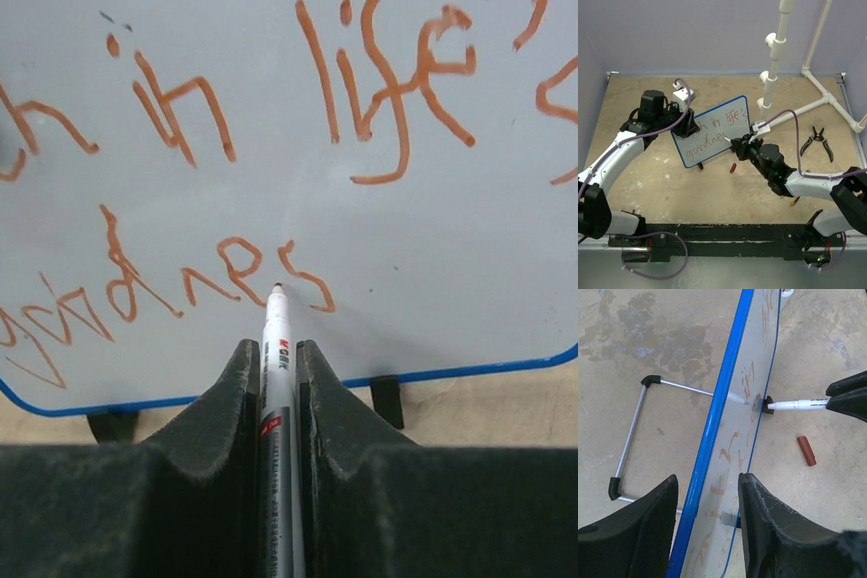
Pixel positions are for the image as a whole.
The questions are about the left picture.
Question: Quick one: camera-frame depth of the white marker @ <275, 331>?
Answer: Approximately 16.3 centimeters.

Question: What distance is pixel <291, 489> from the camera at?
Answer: Approximately 10.0 centimeters.

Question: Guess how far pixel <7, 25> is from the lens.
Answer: Approximately 15.9 centimeters.

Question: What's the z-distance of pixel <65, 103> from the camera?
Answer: Approximately 17.4 centimeters.

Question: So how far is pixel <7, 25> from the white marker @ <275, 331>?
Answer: Approximately 12.5 centimeters.

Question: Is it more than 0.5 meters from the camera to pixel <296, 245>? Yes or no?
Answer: No.

